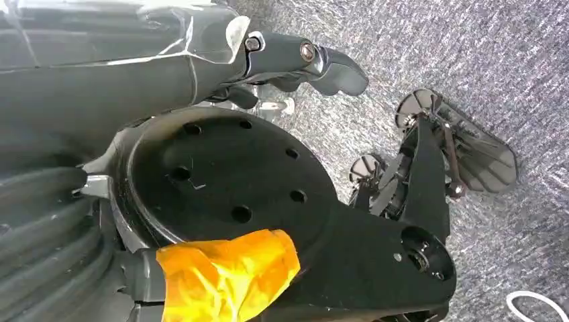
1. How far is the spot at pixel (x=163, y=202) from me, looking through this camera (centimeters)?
About 11.2 cm
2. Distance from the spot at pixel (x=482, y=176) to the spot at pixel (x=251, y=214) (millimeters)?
About 463 mm
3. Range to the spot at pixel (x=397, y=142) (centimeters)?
About 55.8 cm
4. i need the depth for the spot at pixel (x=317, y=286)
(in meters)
About 0.154 m
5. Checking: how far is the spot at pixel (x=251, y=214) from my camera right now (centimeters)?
About 12.4 cm
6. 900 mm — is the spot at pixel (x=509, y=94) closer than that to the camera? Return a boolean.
True
